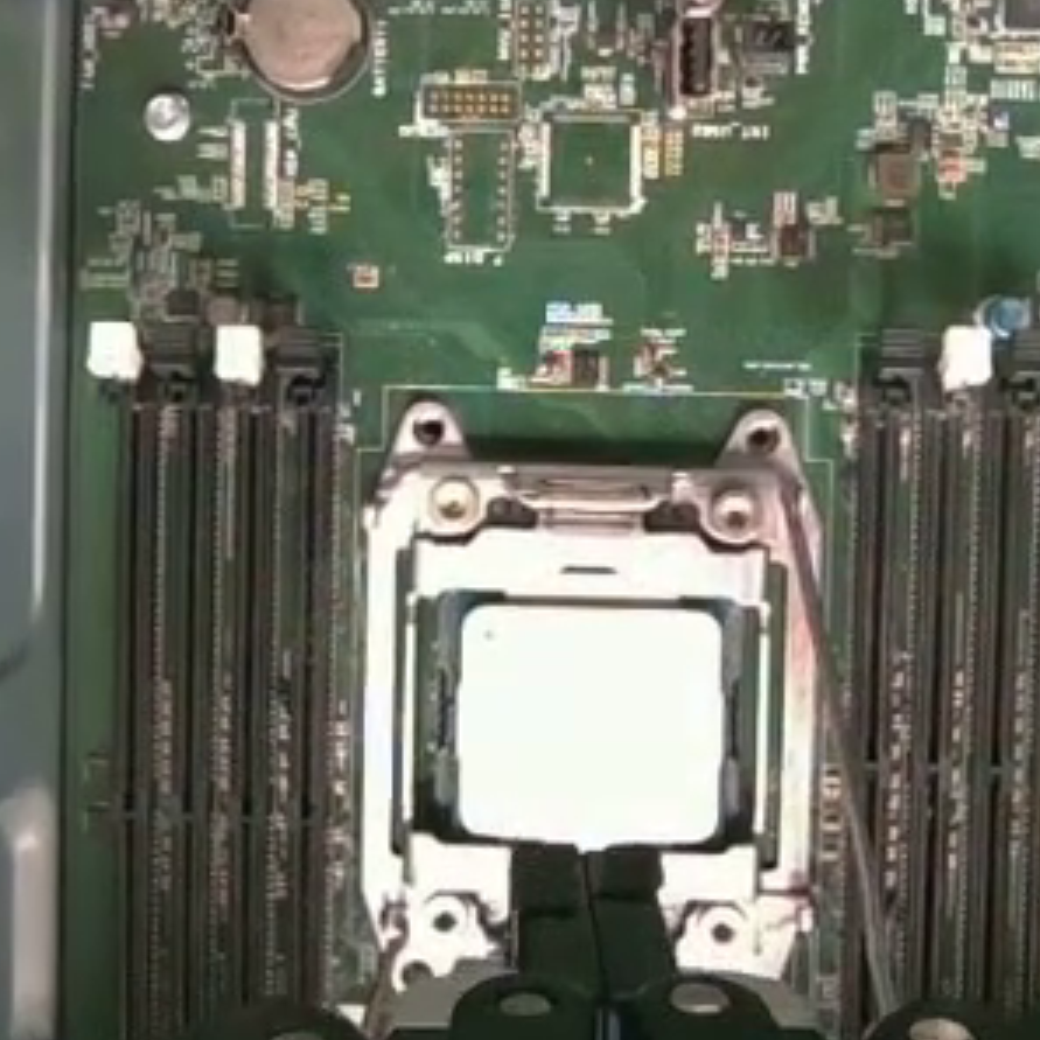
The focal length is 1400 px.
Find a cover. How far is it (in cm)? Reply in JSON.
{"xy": [590, 530], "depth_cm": 22.8}
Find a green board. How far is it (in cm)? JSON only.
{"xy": [796, 215], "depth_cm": 23.3}
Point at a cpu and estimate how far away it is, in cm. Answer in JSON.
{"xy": [597, 723], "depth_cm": 22.7}
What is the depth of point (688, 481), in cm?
22.9
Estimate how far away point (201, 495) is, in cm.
23.5
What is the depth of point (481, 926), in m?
0.231
